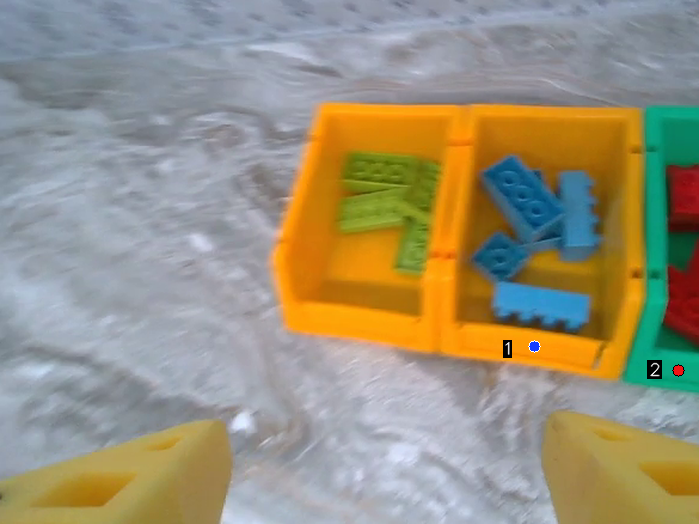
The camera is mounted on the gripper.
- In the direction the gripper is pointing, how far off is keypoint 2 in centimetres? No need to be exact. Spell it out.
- Sixteen centimetres
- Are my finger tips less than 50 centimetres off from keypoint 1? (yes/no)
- Yes
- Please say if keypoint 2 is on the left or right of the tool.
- Right
